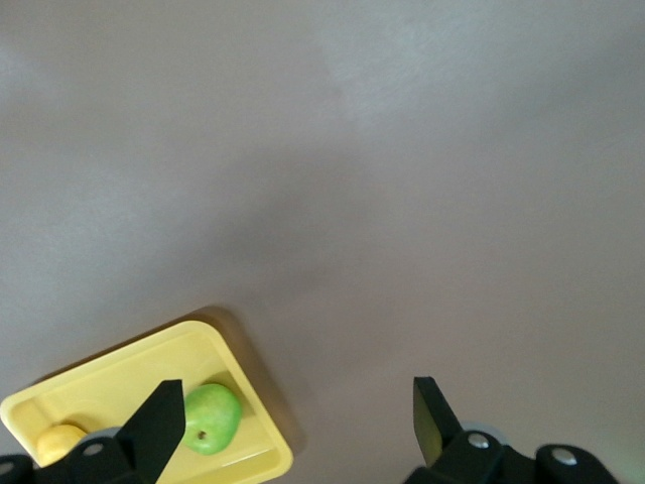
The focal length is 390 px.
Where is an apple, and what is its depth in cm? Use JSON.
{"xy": [210, 419], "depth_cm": 46.9}
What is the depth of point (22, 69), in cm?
41.5
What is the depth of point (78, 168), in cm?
44.7
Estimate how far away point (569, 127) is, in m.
0.425
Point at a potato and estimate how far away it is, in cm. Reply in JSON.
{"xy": [56, 443], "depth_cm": 51.7}
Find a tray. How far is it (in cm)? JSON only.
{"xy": [121, 379], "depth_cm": 52.9}
